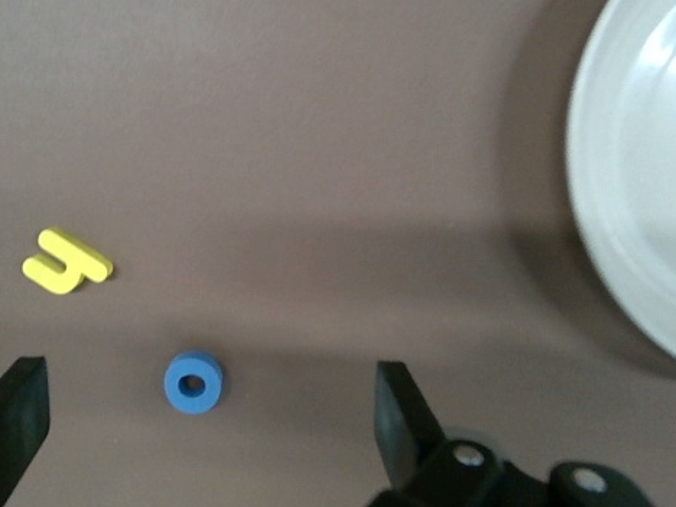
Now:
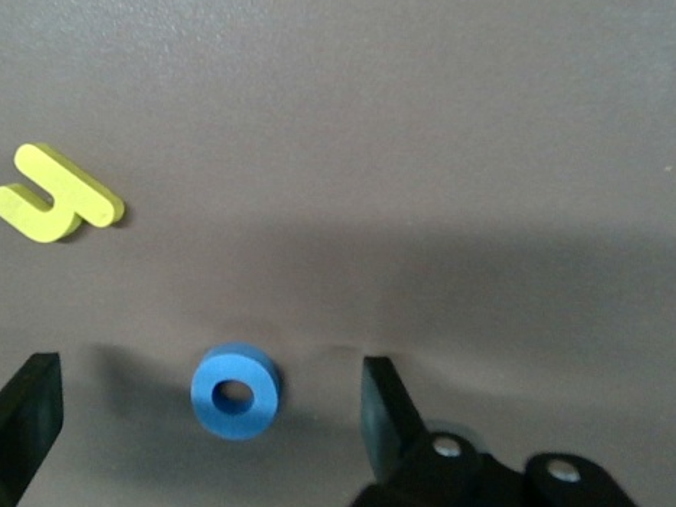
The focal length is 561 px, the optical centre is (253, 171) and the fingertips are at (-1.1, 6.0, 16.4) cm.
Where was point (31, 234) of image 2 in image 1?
[51, 289]
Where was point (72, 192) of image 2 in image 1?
[78, 260]
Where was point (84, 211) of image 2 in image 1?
[87, 272]
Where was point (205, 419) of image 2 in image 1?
[175, 401]
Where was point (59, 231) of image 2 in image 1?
[71, 286]
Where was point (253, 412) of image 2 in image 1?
[205, 395]
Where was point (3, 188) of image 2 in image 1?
[31, 259]
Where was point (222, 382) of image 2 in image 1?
[185, 376]
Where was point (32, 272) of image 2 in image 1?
[52, 313]
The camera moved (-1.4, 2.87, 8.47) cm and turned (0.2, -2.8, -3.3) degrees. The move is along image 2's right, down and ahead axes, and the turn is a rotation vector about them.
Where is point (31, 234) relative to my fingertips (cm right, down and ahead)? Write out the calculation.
In image 1: (51, 289)
Lens distortion: small
With the camera's turn undone = (51, 289) rotated by (-0.2, 2.8, 3.3) degrees = (75, 278)
Parallax in x = 75 − 31 = 44 px
Pixels from centre = 75 − 253 = -178 px
Depth = (focal length × move right − pixels from centre × move ahead) / parallax = (561 × (-1.4) − (-178) × 8.47) / 44 = (-785.4 − (-1507.66)) / 44 = 722.26 / 44 = 16.4 cm
Right of the camera = (x − centre x) × depth / focal length = (31 − 253) × 16.4 / 561 = -6.5 cm
Down from the camera = (y − centre y) × depth / focal length = (234 − 171) × 16.4 / 561 = 1.8 cm
From the fingertips = (right, down, depth) − fingertips = (-6.5, 1.8, 16.4) − (-1.1, 6.0, 16.4) = (-5.4, -4.2, 0.0) cm
Would closing now pinch that exact spot? no
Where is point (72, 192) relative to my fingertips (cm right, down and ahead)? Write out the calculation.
In image 1: (78, 260)
Lens distortion: small
With the camera's turn undone = (78, 260) rotated by (-0.2, 2.8, 3.3) degrees = (103, 251)
Parallax in y = 251 − 192 = 59 px
Pixels from centre = 251 − 171 = 80 px
Depth = (focal length × move down − pixels from centre × move ahead) / parallax = (561 × 2.87 − 80 × 8.47) / 59 = (1610.07 − 677.6) / 59 = 932.47 / 59 = 15.8 cm
Right of the camera = (x − centre x) × depth / focal length = (72 − 253) × 15.8 / 561 = -5.1 cm
Down from the camera = (y − centre y) × depth / focal length = (192 − 171) × 15.8 / 561 = 0.6 cm
From the fingertips = (right, down, depth) − fingertips = (-5.1, 0.6, 15.8) − (-1.1, 6.0, 16.4) = (-4.0, -5.4, -0.6) cm
Would closing now pinch that exact spot? no
